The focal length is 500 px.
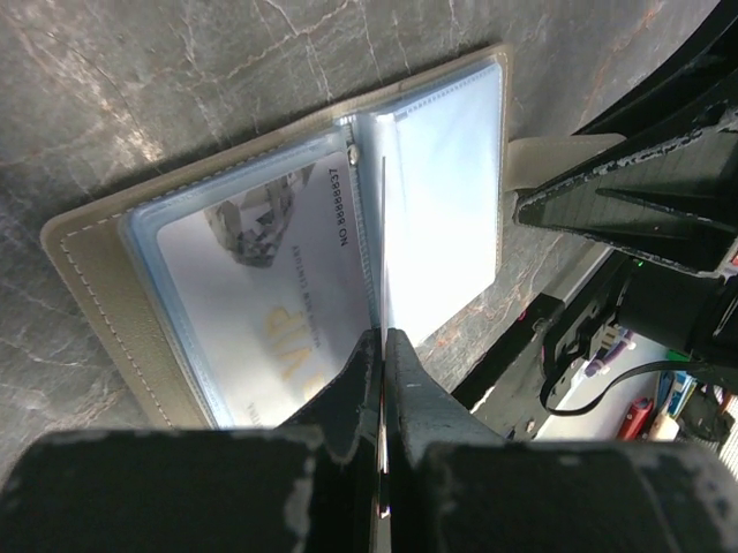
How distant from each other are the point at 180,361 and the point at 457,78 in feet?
0.408

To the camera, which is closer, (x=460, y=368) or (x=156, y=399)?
(x=156, y=399)

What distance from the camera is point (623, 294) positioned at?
35.2 centimetres

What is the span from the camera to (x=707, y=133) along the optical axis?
154 mm

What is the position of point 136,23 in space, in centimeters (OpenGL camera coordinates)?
(-4.7, 5.1, -10.2)

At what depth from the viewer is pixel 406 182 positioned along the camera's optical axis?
163 millimetres

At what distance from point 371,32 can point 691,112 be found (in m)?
0.108

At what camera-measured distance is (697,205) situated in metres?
0.179

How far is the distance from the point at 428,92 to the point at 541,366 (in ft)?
0.784

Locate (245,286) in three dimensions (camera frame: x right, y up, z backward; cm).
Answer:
(-3.4, -0.3, -13.8)

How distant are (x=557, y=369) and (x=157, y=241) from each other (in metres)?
0.295

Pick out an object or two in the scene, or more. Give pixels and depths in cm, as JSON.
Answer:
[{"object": "flat olive-tan bifold card holder", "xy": [102, 277], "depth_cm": 11.6}, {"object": "table", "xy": [125, 69], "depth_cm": 10.4}]

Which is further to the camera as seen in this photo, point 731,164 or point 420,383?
point 731,164

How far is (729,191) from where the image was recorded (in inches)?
6.87

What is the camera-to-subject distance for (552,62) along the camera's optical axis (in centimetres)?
20.9

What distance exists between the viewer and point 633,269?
0.350m

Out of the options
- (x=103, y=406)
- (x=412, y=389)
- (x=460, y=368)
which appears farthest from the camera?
(x=460, y=368)

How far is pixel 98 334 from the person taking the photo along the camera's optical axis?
121mm
